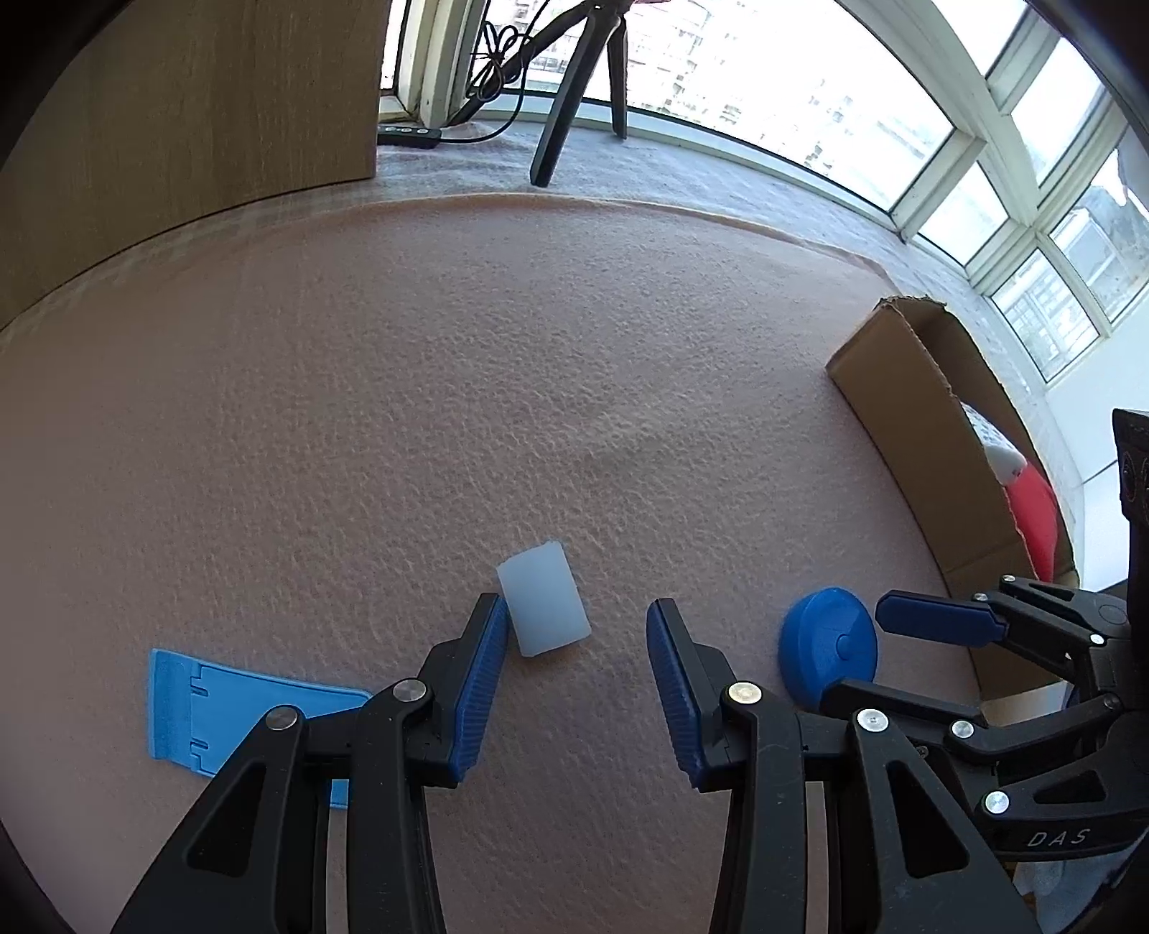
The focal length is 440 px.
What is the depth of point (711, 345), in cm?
21.1
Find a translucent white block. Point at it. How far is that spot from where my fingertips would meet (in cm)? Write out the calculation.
Where the fingertips would meet: pixel (576, 605), depth ≈ 13.1 cm
Translucent white block: pixel (544, 600), depth ≈ 11.9 cm
Ahead = object depth − fingertip depth = 11.9 − 13.1 = -1.2 cm
Right of the fingertips ≈ -0.9 cm
Down from the fingertips ≈ -0.4 cm
Total distance = √(ahead² + right² + down²) = √((-1.2)² + (-0.9)² + (-0.4)²) = 1.6 cm
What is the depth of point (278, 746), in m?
0.054
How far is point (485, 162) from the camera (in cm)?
25.2
